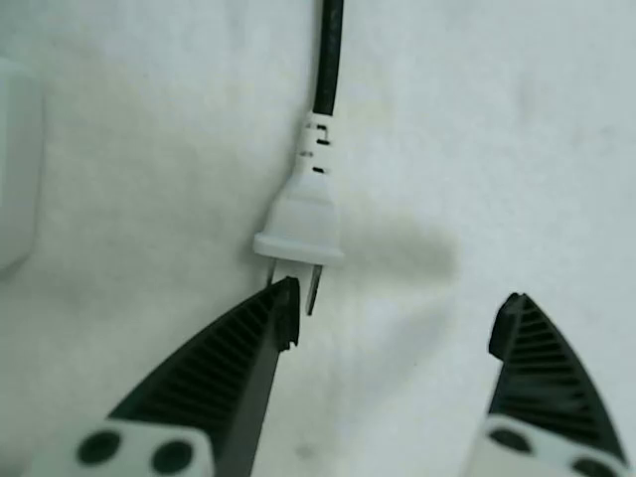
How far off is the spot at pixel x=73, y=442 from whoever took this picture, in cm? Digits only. 6.9
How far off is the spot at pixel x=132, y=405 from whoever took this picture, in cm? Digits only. 8.2
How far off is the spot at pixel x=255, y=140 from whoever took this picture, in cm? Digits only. 11.8
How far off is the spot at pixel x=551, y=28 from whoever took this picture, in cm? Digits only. 11.9
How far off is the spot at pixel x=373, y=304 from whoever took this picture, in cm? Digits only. 13.4
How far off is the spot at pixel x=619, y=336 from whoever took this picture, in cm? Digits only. 14.6
